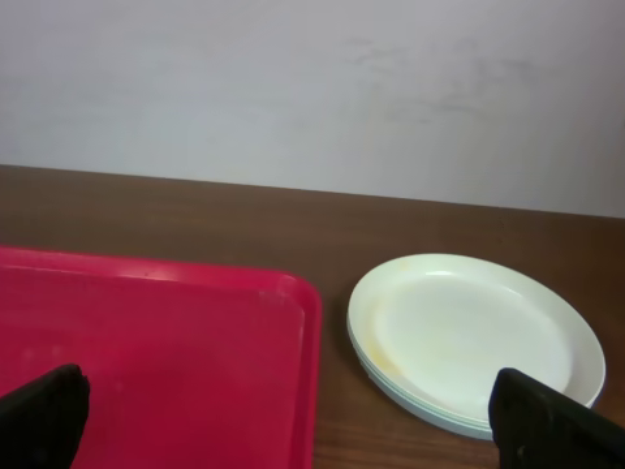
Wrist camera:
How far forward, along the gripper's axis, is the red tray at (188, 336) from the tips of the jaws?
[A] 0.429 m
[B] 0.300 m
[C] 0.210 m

C

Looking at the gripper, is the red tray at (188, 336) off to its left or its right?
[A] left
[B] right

A

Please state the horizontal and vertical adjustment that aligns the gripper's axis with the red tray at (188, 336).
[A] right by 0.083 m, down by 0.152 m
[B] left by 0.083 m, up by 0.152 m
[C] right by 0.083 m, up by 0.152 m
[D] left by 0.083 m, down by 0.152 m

D

